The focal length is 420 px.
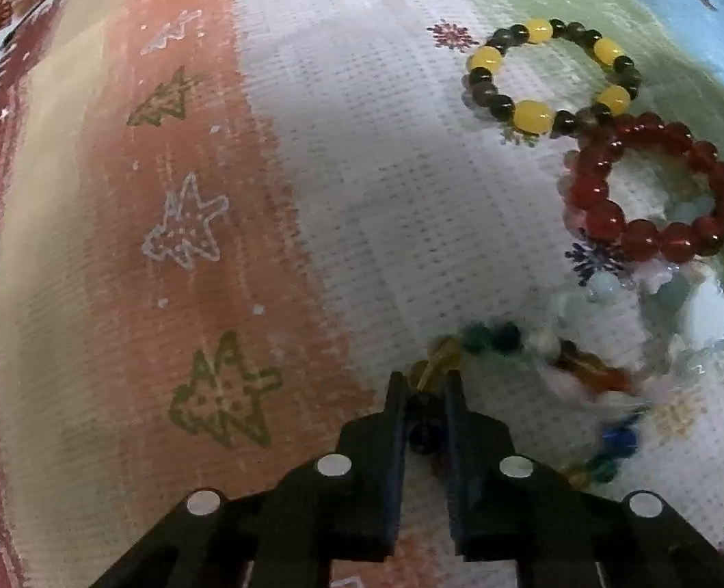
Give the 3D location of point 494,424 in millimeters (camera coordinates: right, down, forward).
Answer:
(30, 30, 91)

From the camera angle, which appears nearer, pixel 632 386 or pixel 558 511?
pixel 558 511

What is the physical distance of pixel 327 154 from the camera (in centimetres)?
14.6

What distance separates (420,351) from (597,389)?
53 mm

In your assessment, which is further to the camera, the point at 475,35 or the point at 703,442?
the point at 475,35

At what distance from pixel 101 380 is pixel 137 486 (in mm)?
41

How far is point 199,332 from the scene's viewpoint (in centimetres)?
13.1

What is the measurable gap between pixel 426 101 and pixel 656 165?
94mm

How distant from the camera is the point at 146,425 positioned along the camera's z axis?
12.3cm

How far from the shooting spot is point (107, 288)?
144 mm

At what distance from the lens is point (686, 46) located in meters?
0.144

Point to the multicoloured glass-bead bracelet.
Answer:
[560, 354]

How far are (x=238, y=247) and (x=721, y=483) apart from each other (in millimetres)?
183

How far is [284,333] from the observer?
127mm

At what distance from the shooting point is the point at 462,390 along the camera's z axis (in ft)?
0.340

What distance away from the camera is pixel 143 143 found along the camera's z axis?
0.164m

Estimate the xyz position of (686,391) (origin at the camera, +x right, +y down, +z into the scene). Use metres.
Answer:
(0.101, 0.032, 0.101)
